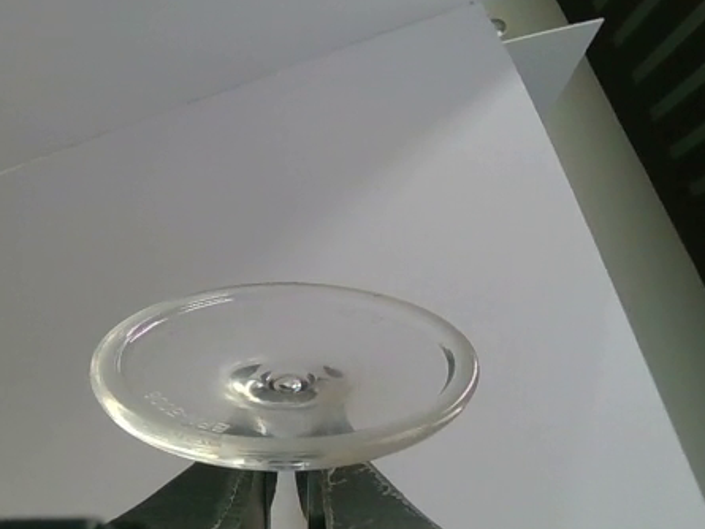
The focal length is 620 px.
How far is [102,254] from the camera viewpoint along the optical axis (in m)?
0.70

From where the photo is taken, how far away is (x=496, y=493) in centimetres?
67.6

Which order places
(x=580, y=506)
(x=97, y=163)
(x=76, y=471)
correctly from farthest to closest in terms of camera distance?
(x=97, y=163) > (x=580, y=506) > (x=76, y=471)

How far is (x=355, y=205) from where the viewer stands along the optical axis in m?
0.75

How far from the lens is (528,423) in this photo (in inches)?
27.53

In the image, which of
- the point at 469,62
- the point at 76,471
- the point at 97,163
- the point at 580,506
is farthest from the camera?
the point at 469,62

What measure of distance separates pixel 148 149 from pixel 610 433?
63.9cm

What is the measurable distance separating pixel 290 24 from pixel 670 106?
1.79 m

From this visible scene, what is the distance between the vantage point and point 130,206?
2.372 feet

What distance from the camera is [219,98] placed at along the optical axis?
30.28 inches

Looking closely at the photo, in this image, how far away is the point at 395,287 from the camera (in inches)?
28.56

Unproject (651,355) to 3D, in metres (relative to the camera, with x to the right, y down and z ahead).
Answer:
(0.962, 0.295, 1.993)

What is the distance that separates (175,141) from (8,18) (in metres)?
0.24

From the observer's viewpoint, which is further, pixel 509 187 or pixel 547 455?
pixel 509 187

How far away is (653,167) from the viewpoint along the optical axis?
2214mm

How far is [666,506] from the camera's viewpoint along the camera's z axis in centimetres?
69.3

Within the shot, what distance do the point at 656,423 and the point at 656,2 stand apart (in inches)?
70.21

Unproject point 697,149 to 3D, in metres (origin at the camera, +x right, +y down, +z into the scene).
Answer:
(1.107, -0.366, 2.037)

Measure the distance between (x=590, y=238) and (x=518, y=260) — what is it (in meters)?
0.09

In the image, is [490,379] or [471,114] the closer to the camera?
[490,379]

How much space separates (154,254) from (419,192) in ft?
1.06

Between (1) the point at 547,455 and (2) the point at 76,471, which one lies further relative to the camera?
(1) the point at 547,455

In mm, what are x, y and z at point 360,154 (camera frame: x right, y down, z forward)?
(9, -133, 764)
